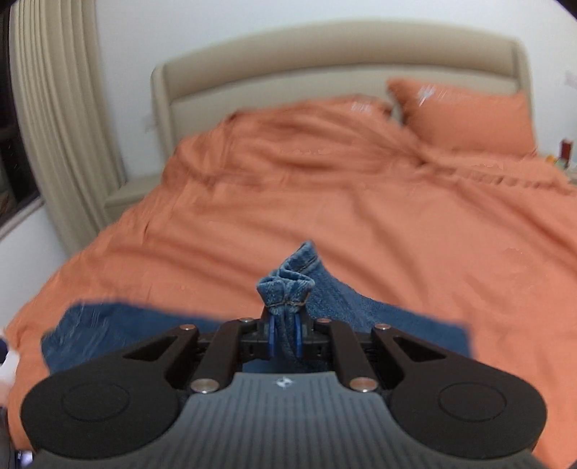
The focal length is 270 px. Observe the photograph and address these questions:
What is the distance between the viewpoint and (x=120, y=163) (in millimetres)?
1492

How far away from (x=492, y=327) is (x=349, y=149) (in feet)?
2.177

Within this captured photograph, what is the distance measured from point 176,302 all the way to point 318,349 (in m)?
0.417

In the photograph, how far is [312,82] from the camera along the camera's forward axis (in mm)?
1001

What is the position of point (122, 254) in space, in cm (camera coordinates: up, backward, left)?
(-2.8, -58.2, 41.7)

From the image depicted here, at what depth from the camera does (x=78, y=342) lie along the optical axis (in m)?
0.346

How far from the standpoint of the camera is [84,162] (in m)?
1.127

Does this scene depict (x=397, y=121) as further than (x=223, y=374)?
Yes

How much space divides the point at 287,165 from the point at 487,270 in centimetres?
64.0

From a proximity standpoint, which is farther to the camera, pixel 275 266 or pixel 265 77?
pixel 265 77

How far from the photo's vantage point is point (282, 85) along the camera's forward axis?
1.031m

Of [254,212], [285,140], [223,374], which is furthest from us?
[285,140]

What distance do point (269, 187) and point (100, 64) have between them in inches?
61.01

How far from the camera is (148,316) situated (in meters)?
0.382

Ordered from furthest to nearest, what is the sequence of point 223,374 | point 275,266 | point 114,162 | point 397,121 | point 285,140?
point 114,162
point 397,121
point 285,140
point 275,266
point 223,374

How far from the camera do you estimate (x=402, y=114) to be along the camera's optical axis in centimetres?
95.1

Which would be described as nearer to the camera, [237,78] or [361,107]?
[361,107]

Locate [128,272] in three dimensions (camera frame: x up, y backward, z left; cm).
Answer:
(-6.6, -52.0, 35.6)

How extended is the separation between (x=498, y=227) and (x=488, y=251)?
0.339 ft

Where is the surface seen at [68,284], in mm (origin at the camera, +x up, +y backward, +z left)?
(-106, -514, 566)

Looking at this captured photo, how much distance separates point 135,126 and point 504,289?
6.084 ft

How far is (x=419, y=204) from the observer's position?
1.931 feet

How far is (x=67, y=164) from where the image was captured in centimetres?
102.3
